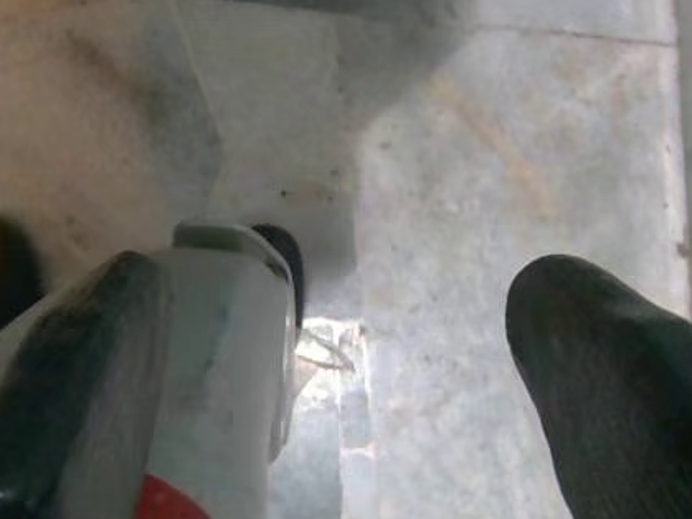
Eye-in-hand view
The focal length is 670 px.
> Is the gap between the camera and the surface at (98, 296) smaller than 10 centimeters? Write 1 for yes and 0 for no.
1
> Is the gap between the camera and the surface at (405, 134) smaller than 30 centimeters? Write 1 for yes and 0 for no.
0
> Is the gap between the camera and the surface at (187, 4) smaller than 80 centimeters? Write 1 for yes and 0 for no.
1
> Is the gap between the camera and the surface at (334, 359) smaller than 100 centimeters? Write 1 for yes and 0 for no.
1
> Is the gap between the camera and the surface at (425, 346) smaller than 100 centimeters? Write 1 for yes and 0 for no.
1
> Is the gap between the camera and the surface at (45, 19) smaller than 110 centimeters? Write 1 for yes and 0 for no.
1
